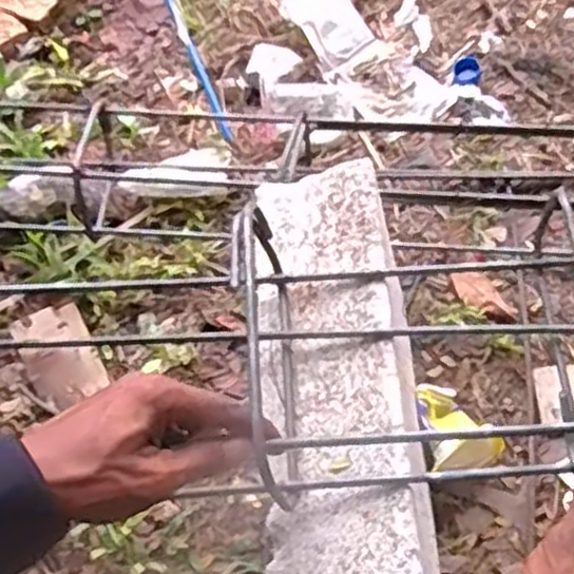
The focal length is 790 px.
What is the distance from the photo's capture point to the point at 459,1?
38.24 inches

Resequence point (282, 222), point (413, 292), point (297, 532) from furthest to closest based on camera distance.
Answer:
point (413, 292), point (282, 222), point (297, 532)

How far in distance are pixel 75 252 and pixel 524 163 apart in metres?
0.478

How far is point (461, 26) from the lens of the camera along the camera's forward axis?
95.5 cm

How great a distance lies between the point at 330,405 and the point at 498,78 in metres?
0.531

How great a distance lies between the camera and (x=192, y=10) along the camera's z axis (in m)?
0.991

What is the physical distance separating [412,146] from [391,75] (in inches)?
4.10

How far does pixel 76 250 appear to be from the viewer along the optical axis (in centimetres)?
84.5

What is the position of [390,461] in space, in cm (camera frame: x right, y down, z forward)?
(6.8, 11.5, 50.8)

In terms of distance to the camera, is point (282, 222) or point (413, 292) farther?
point (413, 292)

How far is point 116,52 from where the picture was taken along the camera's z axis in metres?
0.975

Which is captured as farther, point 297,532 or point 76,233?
point 76,233

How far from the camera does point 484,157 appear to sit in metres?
0.861

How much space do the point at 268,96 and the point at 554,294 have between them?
1.232ft

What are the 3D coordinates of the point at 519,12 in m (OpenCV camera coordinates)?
(0.279, -0.325, 0.948)

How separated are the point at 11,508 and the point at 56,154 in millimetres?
587

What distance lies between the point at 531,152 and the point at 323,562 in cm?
54.4

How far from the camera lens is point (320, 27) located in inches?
37.35

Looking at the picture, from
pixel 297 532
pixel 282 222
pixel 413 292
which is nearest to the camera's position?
pixel 297 532

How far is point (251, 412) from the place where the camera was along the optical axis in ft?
1.466

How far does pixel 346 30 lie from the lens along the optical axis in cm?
96.6

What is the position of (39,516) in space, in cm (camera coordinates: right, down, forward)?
(-11.7, 11.1, 39.3)

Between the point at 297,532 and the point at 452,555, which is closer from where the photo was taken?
the point at 297,532
